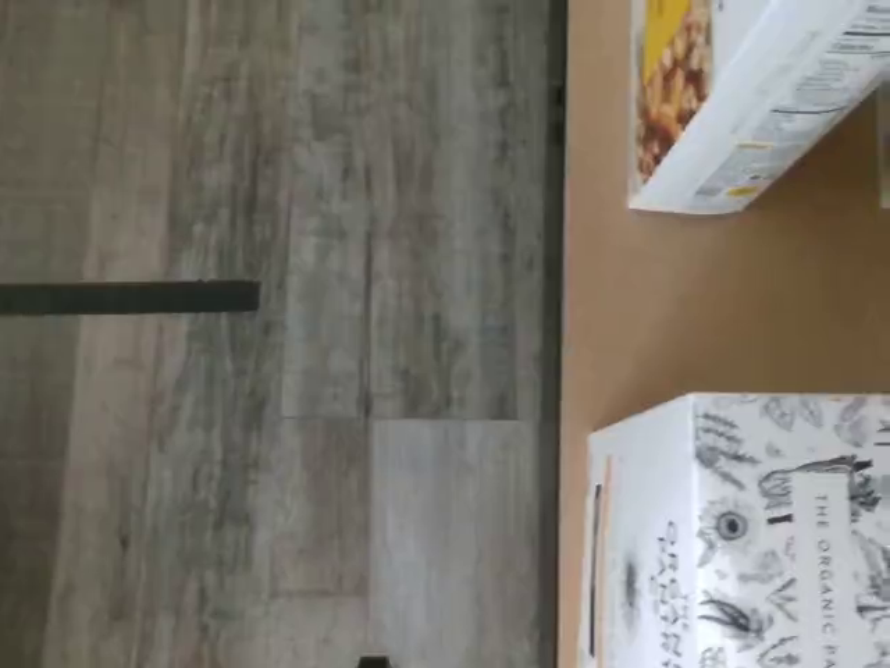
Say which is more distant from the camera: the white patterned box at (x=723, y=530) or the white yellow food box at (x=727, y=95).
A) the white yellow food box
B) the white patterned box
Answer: A)
